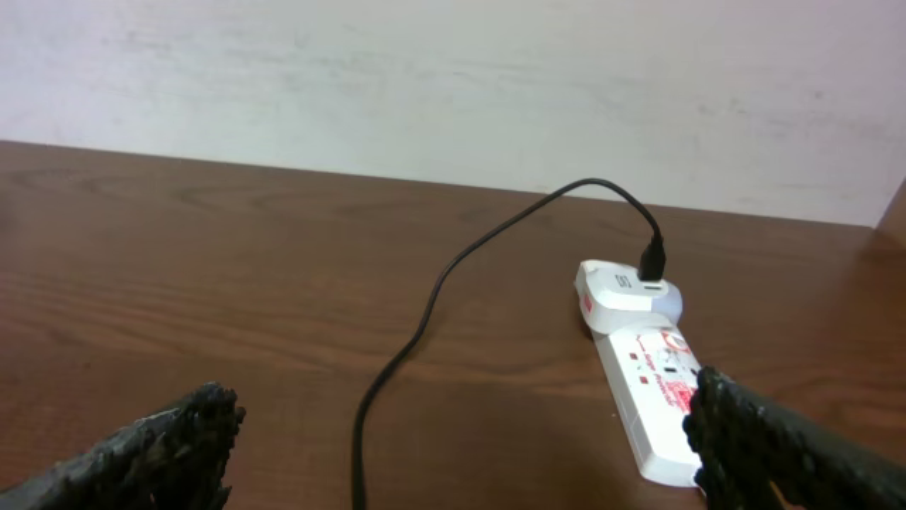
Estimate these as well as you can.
(1) Check: the power strip at pixel column 654, row 386 lies to the left of the end effector?
Solution: Nope.
(2) The white adapter at pixel column 617, row 289 within 40 centimetres of the fingers' ends?
Solution: Yep.
(3) How far ahead of the fingertips, along the gripper's axis, is the power strip at pixel column 654, row 386?
Solution: 16.4 centimetres along the approach axis.
